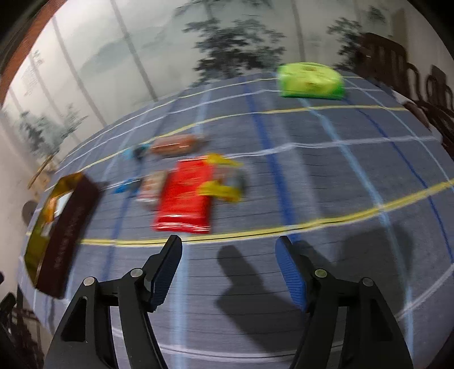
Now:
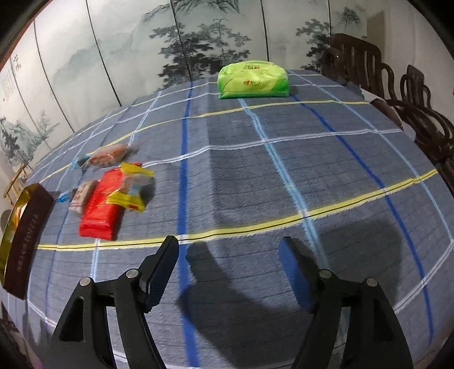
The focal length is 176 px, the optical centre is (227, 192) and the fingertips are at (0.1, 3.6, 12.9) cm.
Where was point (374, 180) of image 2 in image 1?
[420, 182]
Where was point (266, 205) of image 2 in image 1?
[354, 199]
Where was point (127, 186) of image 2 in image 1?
[220, 177]
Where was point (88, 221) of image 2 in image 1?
[169, 213]
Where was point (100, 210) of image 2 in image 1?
[185, 202]
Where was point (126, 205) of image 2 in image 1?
[221, 196]
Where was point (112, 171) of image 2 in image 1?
[188, 161]
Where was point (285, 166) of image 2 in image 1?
[359, 167]
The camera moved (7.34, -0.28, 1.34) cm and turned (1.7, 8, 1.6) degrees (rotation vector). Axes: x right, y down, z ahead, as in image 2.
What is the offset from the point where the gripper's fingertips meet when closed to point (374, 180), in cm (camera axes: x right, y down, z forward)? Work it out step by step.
In image 1: (420, 182)
Lens distortion: too large to triangulate
Estimated depth: about 14.0 cm
Right of the camera: about 15.9 cm
Down from the camera: about -1.2 cm
From the fingertips = (right, down, depth) - fingertips = (15.9, -1.2, 14.0) - (0.1, 3.6, 12.9) = (15.8, -4.8, 1.1) cm
If I closed now, would that point be between the fingertips? no
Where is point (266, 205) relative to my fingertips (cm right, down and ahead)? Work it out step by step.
In image 1: (354, 199)
Lens distortion: too large to triangulate
Estimated depth: about 14.6 cm
Right of the camera = (x - centre x) * depth / focal length = (266 - 227) * 14.6 / 176 = 3.2 cm
Down from the camera = (y - centre y) * depth / focal length = (205 - 192) * 14.6 / 176 = 1.1 cm
From the fingertips = (right, down, depth) - fingertips = (3.2, 1.1, 14.6) - (0.1, 3.6, 12.9) = (3.1, -2.5, 1.7) cm
If I closed now, would that point be between the fingertips? no
